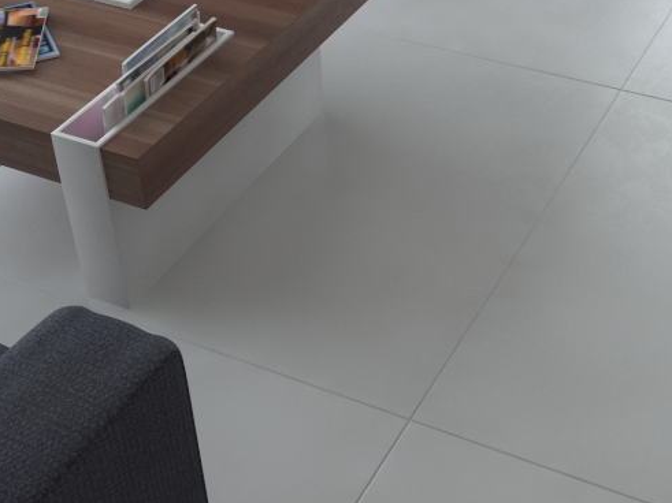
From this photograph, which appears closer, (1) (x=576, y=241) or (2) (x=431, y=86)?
(1) (x=576, y=241)

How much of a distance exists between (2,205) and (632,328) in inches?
48.3

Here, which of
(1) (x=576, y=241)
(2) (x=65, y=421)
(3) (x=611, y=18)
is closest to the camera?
(2) (x=65, y=421)

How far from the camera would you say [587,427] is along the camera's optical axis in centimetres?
187

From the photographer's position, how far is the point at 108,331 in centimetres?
135

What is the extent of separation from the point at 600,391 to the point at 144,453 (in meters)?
0.87

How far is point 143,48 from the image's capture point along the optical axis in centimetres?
203

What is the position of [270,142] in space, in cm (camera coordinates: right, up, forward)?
(-13, 22, 243)

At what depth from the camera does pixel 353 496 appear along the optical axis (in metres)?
1.79

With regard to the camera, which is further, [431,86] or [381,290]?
[431,86]

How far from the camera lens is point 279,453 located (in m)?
1.86

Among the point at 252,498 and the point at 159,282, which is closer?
the point at 252,498

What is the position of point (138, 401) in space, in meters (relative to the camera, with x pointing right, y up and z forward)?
(-0.21, -0.16, 1.29)

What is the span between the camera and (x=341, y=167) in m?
2.44

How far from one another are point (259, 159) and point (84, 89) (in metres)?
0.45

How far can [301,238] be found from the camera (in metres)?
2.27

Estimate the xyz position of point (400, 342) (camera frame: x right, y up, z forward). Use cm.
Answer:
(11, -15, 204)

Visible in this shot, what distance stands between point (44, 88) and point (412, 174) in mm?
742

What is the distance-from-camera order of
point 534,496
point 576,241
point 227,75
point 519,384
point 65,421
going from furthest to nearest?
1. point 576,241
2. point 227,75
3. point 519,384
4. point 534,496
5. point 65,421

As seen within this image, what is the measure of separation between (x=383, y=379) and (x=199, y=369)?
31 cm

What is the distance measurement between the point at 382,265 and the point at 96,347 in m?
0.93

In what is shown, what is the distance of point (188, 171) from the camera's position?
85.7 inches

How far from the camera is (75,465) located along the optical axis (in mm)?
1218
